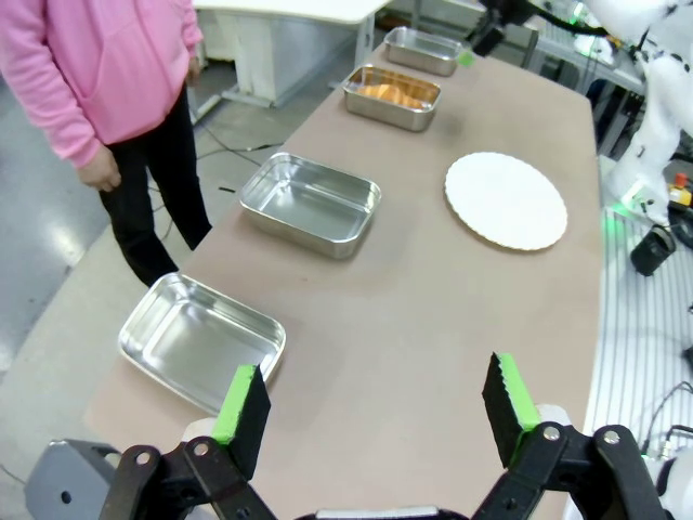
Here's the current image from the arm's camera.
Seen from the camera, pixel [547, 374] lies at a depth of 47 centimetres.
Seen from the camera, pixel [395, 145] lies at a depth of 70 centimetres.
Seen from the camera, pixel [210, 347] lies at a depth of 46 centimetres.
Seen from the camera, pixel [270, 112] lies at a depth of 219 centimetres.
Seen from the camera, pixel [267, 256] lies at a depth of 55 centimetres.
Seen from the camera, pixel [57, 222] lies at a depth of 167 centimetres.
The picture puts pixel [336, 403] at a depth of 44 centimetres.
